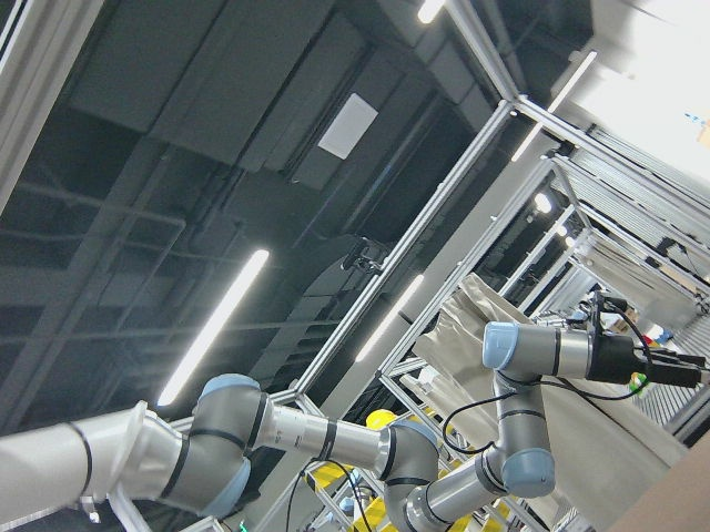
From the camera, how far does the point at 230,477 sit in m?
0.93

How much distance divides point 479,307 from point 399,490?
45.01 inches

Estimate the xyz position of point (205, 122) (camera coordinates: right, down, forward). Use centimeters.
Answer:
(-92.8, -87.6, 316.2)

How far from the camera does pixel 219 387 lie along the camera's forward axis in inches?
39.81

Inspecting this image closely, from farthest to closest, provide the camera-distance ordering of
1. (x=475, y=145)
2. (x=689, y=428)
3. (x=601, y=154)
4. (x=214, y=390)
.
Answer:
(x=689, y=428) → (x=475, y=145) → (x=601, y=154) → (x=214, y=390)

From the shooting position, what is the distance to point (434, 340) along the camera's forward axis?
2.17m

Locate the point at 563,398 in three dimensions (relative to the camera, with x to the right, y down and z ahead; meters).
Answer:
(0.746, 0.485, 1.854)

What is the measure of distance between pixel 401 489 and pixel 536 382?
1.181ft

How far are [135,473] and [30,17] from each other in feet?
2.29

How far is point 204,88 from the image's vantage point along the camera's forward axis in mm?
2993

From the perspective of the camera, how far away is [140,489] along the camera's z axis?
879 millimetres

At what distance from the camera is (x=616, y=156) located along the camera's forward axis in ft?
4.51

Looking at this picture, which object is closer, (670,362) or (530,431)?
(670,362)

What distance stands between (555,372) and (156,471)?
0.68 m

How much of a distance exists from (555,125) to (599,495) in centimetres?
129.9

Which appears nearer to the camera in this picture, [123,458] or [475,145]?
[123,458]

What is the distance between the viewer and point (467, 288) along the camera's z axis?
2.05 metres

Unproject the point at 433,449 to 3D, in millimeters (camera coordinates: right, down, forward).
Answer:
(158, 382, 1058)

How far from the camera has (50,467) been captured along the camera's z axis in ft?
2.49

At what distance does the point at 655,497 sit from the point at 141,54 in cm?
271.4

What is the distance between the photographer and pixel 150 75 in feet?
8.64

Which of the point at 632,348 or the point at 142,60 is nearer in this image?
the point at 632,348

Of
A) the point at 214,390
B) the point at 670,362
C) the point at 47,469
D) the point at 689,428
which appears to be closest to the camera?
the point at 670,362
